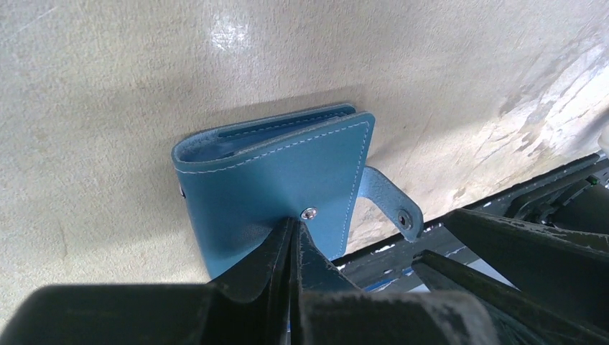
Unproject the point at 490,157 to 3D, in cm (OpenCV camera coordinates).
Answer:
(13.3, -1.3, 22.6)

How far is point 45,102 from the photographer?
0.271 ft

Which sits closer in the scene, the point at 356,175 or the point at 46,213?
the point at 46,213

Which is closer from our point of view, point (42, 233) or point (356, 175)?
point (42, 233)

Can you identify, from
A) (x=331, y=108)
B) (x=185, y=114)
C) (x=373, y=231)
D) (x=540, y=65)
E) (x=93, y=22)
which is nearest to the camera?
(x=93, y=22)

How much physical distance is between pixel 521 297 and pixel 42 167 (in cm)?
15.6

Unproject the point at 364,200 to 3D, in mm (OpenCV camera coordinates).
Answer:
(34, 16, 189)

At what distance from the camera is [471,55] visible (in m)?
0.144

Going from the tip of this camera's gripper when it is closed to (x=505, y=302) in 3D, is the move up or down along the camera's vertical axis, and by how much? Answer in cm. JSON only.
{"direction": "down", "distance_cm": 1.8}

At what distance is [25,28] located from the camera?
0.234ft

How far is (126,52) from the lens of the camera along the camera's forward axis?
0.273ft

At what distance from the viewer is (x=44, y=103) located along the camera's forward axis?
83 mm

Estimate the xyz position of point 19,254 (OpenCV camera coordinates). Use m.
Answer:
(-0.103, 0.028, 0.109)

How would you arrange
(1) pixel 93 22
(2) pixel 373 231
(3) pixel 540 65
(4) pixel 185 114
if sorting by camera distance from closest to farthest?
(1) pixel 93 22, (4) pixel 185 114, (3) pixel 540 65, (2) pixel 373 231

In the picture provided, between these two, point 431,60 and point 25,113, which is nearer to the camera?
point 25,113

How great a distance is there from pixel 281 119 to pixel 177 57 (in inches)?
1.63

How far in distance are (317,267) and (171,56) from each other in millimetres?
74

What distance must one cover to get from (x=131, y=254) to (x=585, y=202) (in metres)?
0.416

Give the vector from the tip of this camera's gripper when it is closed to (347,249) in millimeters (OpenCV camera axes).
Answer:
(36, 29, 73)

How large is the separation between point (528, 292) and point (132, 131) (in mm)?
165

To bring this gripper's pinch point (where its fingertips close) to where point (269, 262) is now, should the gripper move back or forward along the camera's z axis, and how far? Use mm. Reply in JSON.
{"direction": "back", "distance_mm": 58}

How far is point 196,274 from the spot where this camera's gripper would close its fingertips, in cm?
6.1

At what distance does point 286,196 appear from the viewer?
12.7 centimetres

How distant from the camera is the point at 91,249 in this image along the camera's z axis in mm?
122

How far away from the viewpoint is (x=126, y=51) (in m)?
0.083

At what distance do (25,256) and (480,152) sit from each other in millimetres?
249

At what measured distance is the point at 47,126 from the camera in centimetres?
8.6
